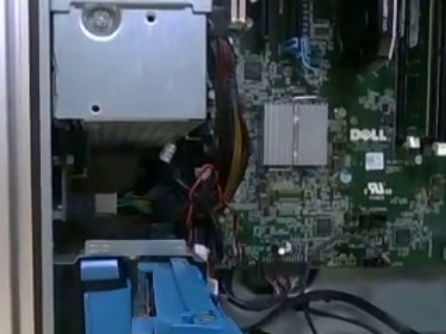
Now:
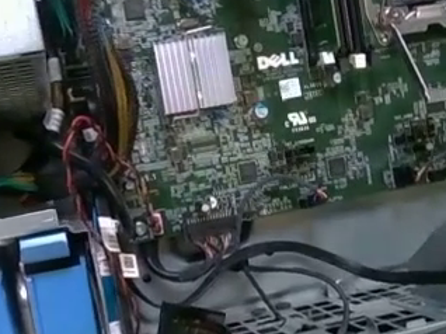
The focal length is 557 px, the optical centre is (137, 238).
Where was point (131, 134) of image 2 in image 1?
[238, 180]
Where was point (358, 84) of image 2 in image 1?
[435, 168]
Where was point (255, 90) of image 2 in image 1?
[344, 157]
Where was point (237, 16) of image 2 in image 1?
[340, 90]
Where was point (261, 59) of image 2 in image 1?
[354, 131]
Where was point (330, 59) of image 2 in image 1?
[415, 144]
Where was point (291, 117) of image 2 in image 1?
[370, 186]
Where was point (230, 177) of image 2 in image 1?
[307, 228]
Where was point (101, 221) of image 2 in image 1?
[197, 247]
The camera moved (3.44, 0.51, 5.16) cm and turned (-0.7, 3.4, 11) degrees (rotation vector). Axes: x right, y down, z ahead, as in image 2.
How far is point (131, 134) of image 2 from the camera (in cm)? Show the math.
In image 1: (238, 180)
Lens distortion: small
With the camera's turn undone = (238, 180) rotated by (0.7, -3.4, -11) degrees = (191, 159)
Parallax in x = 191 - 131 = 60 px
Pixels from centre = 191 - 137 = 54 px
Depth = (focal length * move right - pixels from centre * move ahead) / parallax = (557 * 3.44 - 54 * 5.16) / 60 = (1916.08 - 278.64) / 60 = 1637.44 / 60 = 27.3 cm
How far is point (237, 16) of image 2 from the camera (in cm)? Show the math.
In image 1: (340, 90)
Lens distortion: small
With the camera's turn undone = (340, 90) rotated by (0.7, -3.4, -11) degrees = (272, 53)
Parallax in y = 53 - 16 = 37 px
Pixels from centre = 53 - 238 = -185 px
Depth = (focal length * move down - pixels from centre * move ahead) / parallax = (557 * 0.51 - (-185) * 5.16) / 37 = (284.07 - (-954.6)) / 37 = 1238.67 / 37 = 33.5 cm
